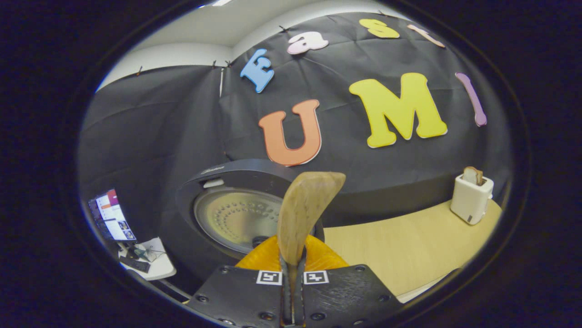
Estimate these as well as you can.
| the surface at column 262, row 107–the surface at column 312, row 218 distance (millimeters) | 802 |
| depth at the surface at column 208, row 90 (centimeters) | 73.8 |
